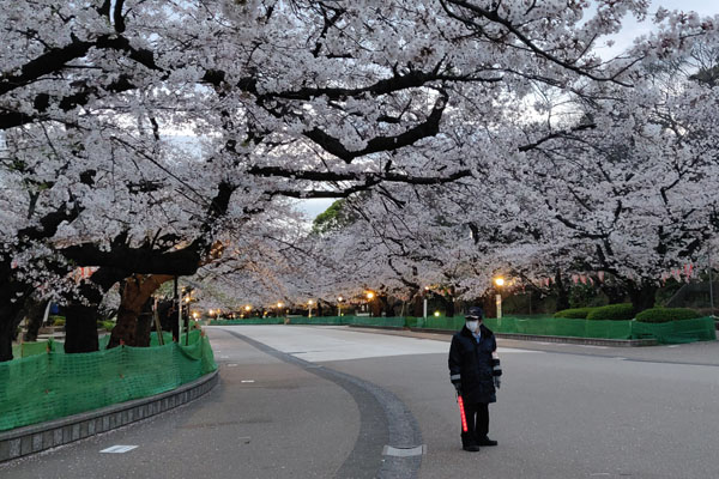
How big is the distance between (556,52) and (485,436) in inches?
179

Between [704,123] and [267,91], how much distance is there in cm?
2490

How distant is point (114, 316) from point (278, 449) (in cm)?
4971

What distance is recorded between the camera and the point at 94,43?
651 centimetres

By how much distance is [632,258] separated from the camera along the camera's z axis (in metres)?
26.8

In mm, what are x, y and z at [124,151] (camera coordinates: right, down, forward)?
(-4051, -1515, 10508)

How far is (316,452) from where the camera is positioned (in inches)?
280

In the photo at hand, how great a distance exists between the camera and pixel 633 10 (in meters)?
5.91

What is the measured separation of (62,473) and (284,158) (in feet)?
30.5

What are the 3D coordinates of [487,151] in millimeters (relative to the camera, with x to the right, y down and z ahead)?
(2497, -1723, 11953)

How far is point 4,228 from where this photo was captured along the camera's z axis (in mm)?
9828

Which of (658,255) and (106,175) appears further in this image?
(658,255)

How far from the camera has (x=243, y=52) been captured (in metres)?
7.97

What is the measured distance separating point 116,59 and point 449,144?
7761 millimetres

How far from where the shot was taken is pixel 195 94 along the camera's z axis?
35.1ft

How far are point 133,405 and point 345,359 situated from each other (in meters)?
12.9

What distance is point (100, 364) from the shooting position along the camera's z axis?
9.67 metres

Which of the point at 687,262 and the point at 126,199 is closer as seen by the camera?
the point at 126,199

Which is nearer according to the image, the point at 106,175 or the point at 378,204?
the point at 106,175

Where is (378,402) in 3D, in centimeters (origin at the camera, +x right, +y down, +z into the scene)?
(34, 298, 1112)

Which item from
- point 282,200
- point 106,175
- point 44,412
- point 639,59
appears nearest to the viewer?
point 639,59

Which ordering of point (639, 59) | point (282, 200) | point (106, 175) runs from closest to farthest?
point (639, 59) → point (106, 175) → point (282, 200)

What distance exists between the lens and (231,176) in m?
11.5
